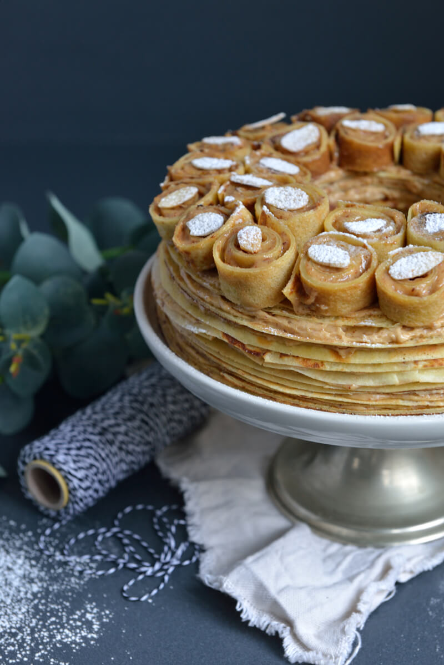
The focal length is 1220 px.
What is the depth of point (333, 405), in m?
0.520
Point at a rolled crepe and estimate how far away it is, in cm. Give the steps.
Position in the image: (333, 274)
Edges: (287, 298), (376, 253)
Apparent size = √((376 − 287)² + (298 − 253)²) = 100 px
Actual size ≈ 4.1 cm
Distance = focal length × actual size / apparent size = 1220 × 4.1 / 100 = 50.0 cm
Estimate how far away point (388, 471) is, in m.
0.611
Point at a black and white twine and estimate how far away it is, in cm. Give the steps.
Position in the image: (112, 462)
Edges: (124, 594), (132, 376)
Apparent size = √((132 − 124)² + (594 − 376)²) = 218 px
Actual size ≈ 11.2 cm
Distance = focal length × actual size / apparent size = 1220 × 11.2 / 218 = 62.7 cm
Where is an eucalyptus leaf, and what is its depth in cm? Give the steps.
Position in the image: (74, 234)
Edges: (46, 194), (97, 267)
Apparent size = √((97 − 46)² + (267 − 194)²) = 89 px
Actual size ≈ 5.4 cm
Distance = focal length × actual size / apparent size = 1220 × 5.4 / 89 = 74.0 cm
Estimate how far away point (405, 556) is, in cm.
58.6
